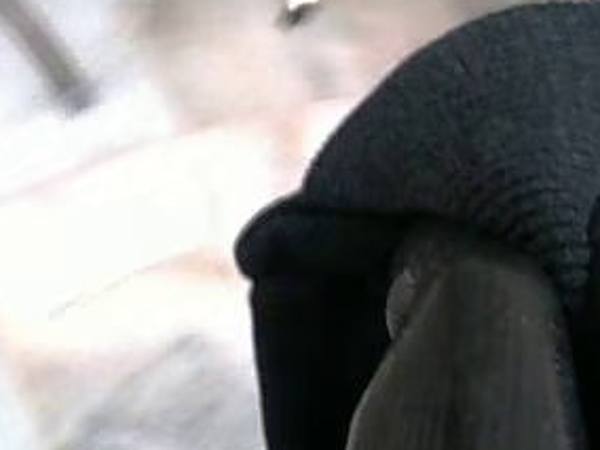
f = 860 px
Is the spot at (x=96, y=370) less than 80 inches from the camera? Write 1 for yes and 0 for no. 1
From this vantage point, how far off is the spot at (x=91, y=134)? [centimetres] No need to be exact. Close to 102 centimetres.
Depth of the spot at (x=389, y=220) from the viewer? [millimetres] It's about 89 millimetres away.
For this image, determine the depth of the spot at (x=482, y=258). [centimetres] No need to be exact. It's about 7 centimetres away.
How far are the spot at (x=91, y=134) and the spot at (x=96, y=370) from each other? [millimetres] It comes to 291 millimetres.
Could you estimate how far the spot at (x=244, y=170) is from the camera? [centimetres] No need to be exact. Estimated at 104 centimetres.
